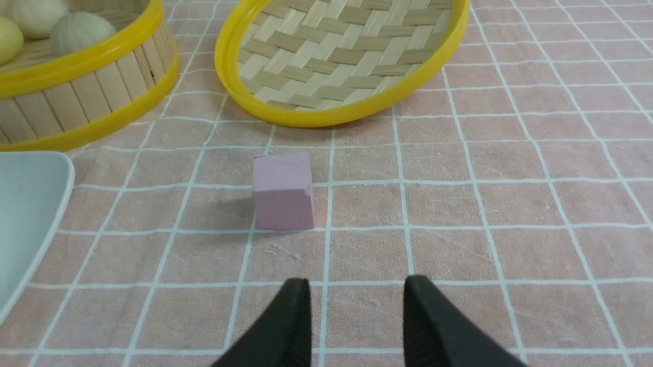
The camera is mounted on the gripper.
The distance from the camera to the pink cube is 10.3 in.
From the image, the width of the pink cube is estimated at 1.3 in.
